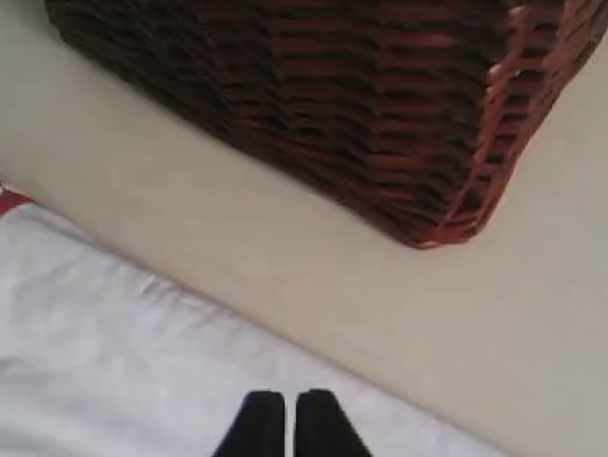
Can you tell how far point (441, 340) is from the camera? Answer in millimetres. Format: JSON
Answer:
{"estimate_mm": 329}
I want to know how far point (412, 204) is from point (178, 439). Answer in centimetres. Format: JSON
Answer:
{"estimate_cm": 14.9}
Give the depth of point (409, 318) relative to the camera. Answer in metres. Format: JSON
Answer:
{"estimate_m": 0.335}
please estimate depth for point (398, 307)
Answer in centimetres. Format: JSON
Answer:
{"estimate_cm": 33.8}
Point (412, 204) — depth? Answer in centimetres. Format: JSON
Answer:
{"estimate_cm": 31.9}
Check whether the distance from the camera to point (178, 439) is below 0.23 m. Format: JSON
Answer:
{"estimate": false}
